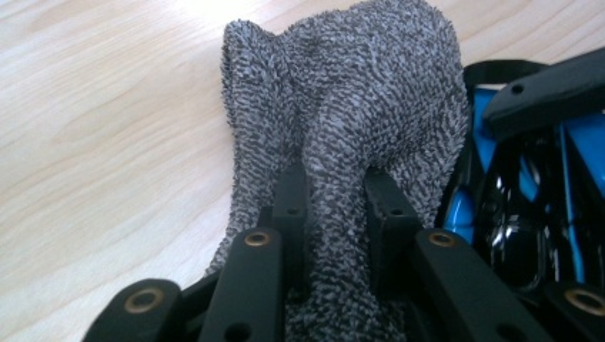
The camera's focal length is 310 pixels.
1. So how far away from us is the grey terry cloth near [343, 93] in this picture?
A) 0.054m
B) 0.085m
B)
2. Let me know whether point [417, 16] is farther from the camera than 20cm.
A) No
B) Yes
A)
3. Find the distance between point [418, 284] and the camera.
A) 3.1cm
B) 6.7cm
B)
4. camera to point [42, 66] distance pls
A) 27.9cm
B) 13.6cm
B)
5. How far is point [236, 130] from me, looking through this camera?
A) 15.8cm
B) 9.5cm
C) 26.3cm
B)
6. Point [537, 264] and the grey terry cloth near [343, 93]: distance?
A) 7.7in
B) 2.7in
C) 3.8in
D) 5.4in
B)
